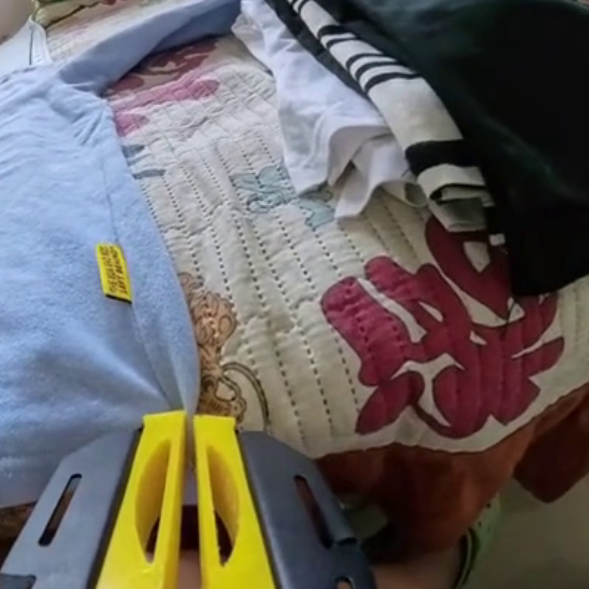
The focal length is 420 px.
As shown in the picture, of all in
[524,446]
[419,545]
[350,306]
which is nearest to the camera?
[350,306]

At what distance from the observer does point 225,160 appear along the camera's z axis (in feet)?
1.058

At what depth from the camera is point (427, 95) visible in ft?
0.792

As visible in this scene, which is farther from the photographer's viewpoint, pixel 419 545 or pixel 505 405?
pixel 419 545

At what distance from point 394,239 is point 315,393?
0.107 m

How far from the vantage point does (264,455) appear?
9.6 centimetres

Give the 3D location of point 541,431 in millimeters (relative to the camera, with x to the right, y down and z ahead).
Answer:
(234, 106, 348)

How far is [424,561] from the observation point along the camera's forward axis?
413 millimetres

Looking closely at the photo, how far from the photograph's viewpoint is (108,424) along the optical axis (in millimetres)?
176

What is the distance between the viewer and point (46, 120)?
16.87 inches

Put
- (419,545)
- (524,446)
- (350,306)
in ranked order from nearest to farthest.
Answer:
(350,306) < (524,446) < (419,545)

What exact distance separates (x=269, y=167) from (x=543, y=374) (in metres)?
0.233

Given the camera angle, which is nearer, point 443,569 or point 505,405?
point 505,405

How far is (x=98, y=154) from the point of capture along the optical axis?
346 mm

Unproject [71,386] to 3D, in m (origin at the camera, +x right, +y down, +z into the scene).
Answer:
(-0.109, 0.041, 0.182)

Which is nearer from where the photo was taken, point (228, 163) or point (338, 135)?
point (338, 135)

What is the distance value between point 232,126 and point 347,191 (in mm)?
150

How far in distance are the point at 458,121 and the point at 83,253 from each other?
0.765ft

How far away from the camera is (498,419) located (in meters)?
0.257

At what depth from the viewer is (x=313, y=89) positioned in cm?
31.1

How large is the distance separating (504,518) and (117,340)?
761 mm

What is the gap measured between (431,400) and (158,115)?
377 millimetres

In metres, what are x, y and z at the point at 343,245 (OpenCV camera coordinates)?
(0.030, -0.030, 0.260)
